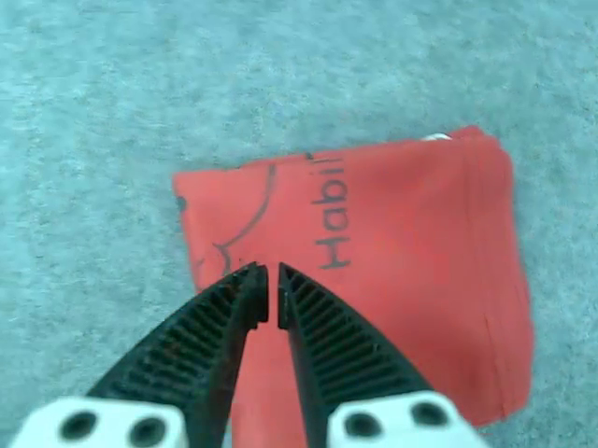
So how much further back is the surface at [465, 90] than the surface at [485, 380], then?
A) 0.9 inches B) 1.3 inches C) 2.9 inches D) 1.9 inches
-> B) 1.3 inches
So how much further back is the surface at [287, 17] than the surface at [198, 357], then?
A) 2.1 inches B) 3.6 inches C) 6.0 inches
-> C) 6.0 inches
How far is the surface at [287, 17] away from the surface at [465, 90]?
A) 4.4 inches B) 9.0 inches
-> A) 4.4 inches
